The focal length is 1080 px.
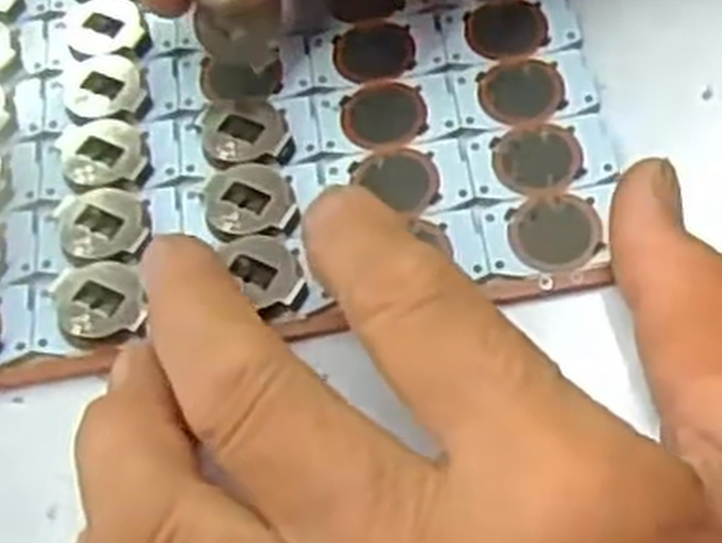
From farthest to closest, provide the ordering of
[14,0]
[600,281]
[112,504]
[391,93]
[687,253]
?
1. [14,0]
2. [391,93]
3. [600,281]
4. [687,253]
5. [112,504]

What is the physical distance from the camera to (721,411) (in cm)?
17.7

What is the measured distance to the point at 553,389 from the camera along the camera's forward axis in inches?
6.22

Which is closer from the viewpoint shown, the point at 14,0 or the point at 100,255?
the point at 100,255

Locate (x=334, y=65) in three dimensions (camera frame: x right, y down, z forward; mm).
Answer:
(-6, -46, 243)

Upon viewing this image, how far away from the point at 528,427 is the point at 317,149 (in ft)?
0.33

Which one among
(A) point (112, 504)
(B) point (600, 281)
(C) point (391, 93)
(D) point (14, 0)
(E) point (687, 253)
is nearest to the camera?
(A) point (112, 504)

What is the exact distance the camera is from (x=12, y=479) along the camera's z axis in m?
0.21

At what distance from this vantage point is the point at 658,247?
0.615 ft

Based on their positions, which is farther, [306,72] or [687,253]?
[306,72]

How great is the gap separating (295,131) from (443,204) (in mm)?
38

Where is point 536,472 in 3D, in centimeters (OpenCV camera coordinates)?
(2.4, 2.7, 14.6)

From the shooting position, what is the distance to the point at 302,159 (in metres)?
0.23

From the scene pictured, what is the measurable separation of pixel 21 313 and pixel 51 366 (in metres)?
0.01

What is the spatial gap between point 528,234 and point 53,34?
123 millimetres

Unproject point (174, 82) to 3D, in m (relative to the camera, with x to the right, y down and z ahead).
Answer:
(-0.042, -0.043, 0.247)

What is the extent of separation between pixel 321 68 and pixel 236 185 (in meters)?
0.04

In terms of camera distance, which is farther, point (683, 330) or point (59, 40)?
point (59, 40)

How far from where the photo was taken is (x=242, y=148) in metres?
0.23

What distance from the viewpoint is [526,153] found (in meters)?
0.22

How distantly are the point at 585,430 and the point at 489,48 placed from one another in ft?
0.38

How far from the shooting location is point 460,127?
23.0 centimetres

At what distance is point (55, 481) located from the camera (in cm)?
20.7
